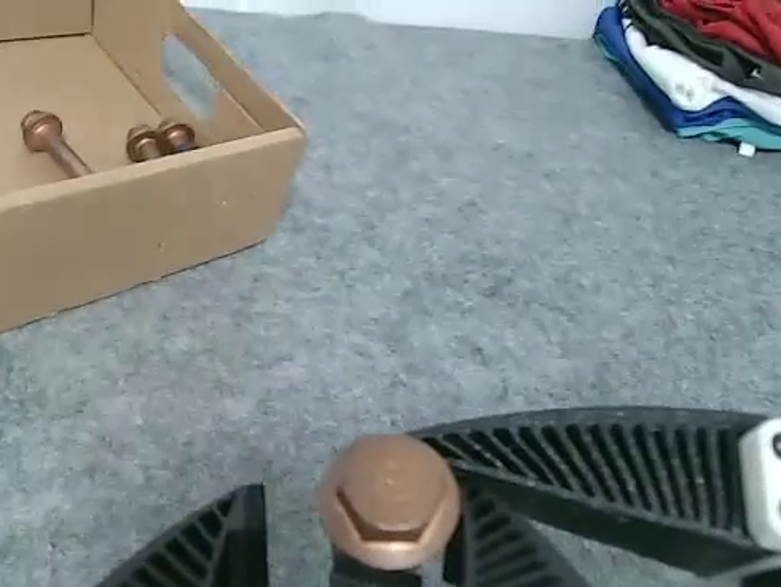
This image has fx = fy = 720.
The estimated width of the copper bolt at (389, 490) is 0.9 in.
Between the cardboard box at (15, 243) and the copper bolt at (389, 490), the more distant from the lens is the cardboard box.
